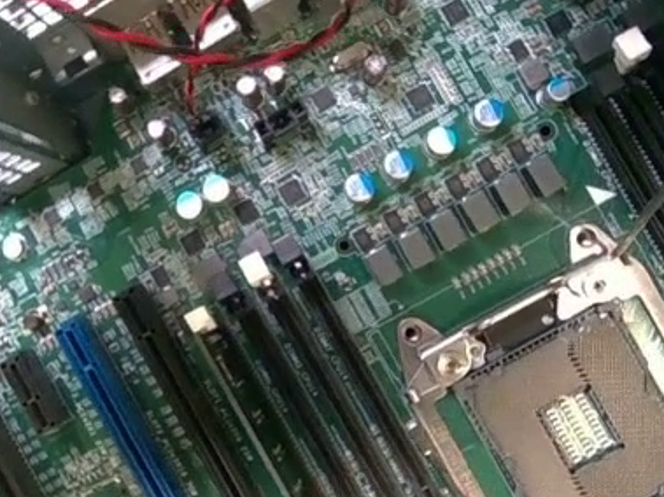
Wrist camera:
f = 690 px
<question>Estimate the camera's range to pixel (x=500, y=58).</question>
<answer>approx. 21.0 centimetres</answer>
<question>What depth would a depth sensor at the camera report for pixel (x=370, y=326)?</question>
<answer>approx. 20.8 centimetres</answer>
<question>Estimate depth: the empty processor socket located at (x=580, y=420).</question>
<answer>approx. 20.8 centimetres</answer>
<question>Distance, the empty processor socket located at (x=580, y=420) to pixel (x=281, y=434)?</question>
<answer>approx. 8.8 centimetres</answer>
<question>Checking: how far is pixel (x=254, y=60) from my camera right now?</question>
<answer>approx. 20.2 centimetres</answer>
